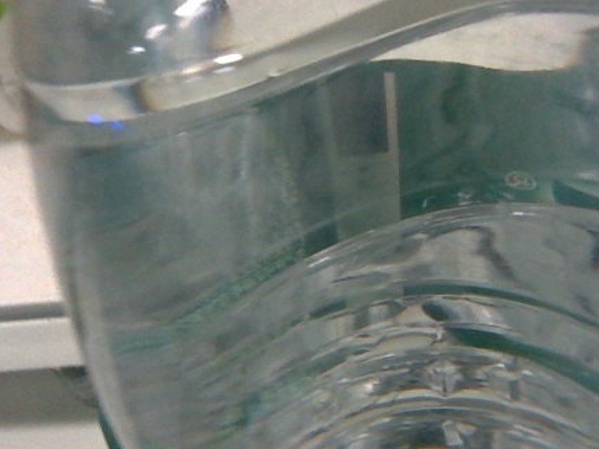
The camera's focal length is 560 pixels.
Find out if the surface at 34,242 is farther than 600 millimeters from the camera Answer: nope
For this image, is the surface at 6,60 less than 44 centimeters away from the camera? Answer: yep
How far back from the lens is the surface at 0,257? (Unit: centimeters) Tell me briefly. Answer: In this image, the depth of the surface at 0,257 is roughly 28.7 centimeters.
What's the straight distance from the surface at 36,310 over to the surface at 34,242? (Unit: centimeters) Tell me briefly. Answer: The surface at 36,310 and the surface at 34,242 are 4.6 centimeters apart.
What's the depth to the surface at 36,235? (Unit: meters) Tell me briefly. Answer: In this image, the depth of the surface at 36,235 is roughly 0.292 meters.
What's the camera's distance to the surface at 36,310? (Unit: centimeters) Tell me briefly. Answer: The camera sees the surface at 36,310 at a depth of 25.7 centimeters.
